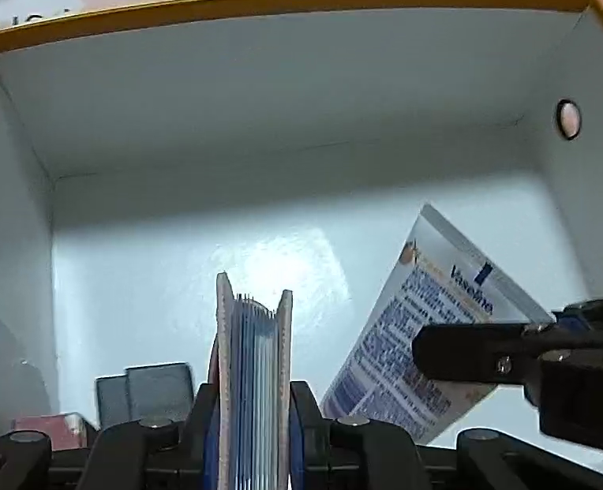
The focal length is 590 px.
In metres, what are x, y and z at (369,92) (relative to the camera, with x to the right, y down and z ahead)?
(0.037, -0.080, 0.303)

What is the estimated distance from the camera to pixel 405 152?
342 millimetres

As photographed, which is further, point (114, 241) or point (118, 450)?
point (114, 241)

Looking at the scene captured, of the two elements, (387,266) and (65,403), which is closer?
(65,403)

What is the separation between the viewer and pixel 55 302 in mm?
280

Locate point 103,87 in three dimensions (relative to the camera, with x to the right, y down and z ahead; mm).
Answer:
(-90, -73, 255)

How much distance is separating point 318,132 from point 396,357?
16.0 cm

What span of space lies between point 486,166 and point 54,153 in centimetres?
24.8

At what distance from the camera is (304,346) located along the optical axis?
0.283 m

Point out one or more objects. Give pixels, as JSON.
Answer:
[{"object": "pink card holder", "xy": [252, 401]}]

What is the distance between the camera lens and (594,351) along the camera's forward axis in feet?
0.392

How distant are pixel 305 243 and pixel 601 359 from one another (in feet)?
0.682

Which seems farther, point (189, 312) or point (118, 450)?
point (189, 312)

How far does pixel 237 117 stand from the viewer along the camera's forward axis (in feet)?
0.976

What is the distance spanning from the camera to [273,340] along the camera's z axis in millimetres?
142

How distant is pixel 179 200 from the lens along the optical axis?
31.3 cm

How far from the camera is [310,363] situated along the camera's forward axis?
0.917 feet
